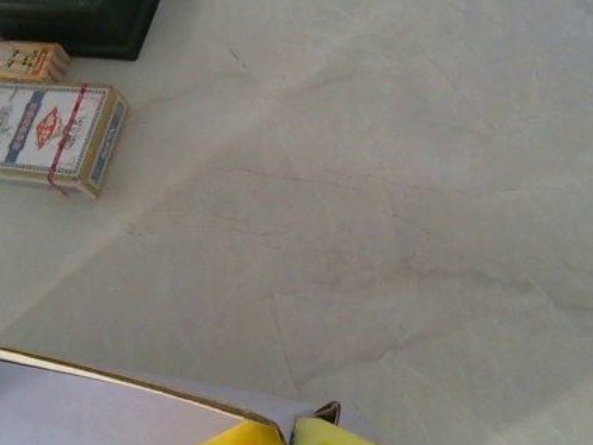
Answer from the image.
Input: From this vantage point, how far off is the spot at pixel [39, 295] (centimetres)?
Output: About 27.4 cm
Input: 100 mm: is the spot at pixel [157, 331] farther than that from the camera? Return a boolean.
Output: True
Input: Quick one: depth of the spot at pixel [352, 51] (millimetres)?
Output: About 297 mm
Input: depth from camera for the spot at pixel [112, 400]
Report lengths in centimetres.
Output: About 9.5 cm
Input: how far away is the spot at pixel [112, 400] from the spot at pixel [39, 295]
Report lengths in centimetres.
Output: About 20.4 cm
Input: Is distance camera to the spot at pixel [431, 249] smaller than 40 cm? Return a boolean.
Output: True
